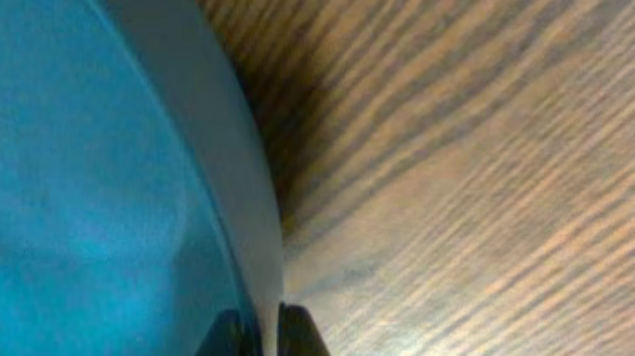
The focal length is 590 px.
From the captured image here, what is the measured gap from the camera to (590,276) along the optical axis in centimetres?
11.9

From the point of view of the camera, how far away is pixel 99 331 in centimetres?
17.7

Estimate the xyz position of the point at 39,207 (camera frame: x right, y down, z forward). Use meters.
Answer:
(-0.082, 0.009, 0.167)

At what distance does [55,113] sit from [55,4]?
0.030 metres

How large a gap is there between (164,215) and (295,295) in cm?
3.9

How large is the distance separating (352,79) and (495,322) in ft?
0.199

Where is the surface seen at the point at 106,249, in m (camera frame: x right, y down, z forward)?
(-0.060, 0.021, 0.165)

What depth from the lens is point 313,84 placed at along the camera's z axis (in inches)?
4.67

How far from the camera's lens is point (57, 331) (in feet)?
0.598

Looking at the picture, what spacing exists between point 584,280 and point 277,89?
0.070 meters

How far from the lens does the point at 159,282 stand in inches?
6.36

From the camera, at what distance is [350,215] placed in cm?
13.2

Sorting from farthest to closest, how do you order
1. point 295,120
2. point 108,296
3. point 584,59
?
1. point 108,296
2. point 295,120
3. point 584,59

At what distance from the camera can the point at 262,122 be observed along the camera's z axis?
0.419 ft

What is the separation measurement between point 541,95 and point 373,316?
0.066m

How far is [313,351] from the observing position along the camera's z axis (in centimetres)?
8.1

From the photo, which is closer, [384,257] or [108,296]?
[384,257]

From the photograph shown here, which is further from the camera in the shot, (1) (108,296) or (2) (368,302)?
(1) (108,296)

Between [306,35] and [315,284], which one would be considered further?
[315,284]

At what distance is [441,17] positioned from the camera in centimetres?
10.4

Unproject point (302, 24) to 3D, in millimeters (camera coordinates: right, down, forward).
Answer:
(-3, -30, 113)

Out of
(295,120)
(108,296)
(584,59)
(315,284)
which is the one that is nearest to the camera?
(584,59)

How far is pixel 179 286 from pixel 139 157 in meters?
0.038
